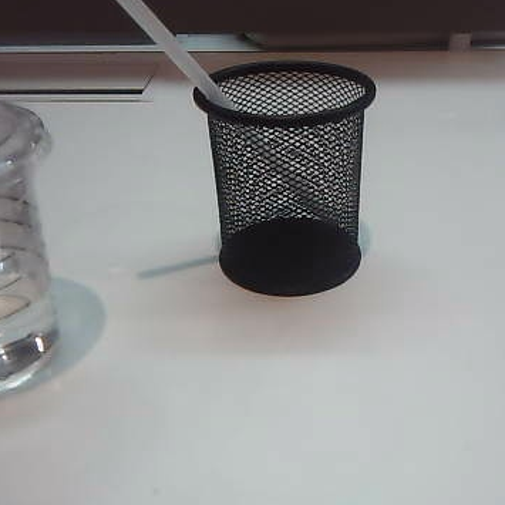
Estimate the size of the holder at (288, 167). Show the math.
Actual size ≈ 12.8 cm
Opposite edges: (284, 61), (284, 295)
Apparent size = 295 − 61 = 234 px
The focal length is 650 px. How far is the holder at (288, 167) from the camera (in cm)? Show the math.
Depth = focal length × actual size / apparent size = 650 × 12.8 / 234 = 35.6 cm
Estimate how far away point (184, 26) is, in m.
0.708
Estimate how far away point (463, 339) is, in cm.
32.5
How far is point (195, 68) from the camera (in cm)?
30.6
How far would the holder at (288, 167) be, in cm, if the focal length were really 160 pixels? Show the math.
Depth = focal length × actual size / apparent size = 160 × 12.8 / 234 = 8.8 cm
